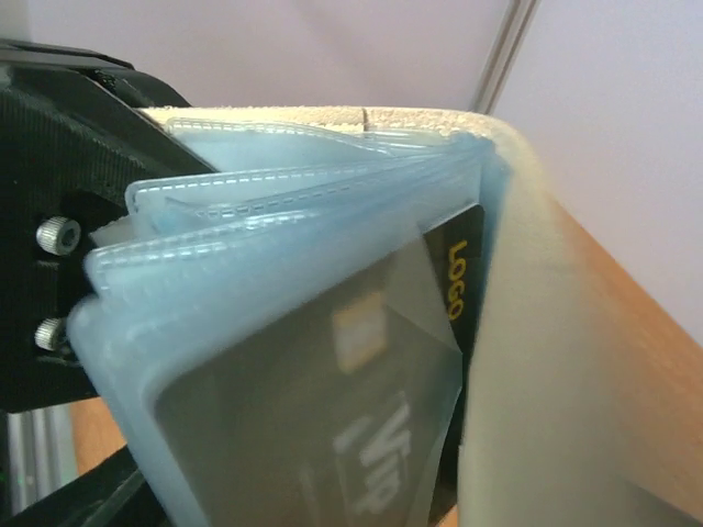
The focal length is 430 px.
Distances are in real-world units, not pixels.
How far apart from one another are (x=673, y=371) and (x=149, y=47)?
0.702 metres

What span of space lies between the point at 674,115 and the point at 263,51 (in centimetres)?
48.6

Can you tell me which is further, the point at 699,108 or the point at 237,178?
the point at 699,108

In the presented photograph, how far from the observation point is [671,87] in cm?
49.0

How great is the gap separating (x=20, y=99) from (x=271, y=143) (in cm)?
3.8

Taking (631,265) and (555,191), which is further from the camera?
(555,191)

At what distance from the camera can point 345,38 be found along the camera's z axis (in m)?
0.543

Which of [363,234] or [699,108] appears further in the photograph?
[699,108]

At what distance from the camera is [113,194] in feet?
0.236

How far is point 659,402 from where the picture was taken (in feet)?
1.601

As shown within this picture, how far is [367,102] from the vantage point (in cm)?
63.8

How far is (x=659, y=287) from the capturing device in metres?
0.572

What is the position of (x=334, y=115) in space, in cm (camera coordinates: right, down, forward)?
(-0.2, -2.5, 7.6)

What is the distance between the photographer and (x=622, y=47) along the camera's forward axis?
20.65 inches

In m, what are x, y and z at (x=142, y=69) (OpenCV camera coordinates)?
(-0.222, -0.206, 0.462)

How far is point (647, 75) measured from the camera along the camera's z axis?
50.9cm

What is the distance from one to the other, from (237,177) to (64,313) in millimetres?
43

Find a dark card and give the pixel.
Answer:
[363,439]
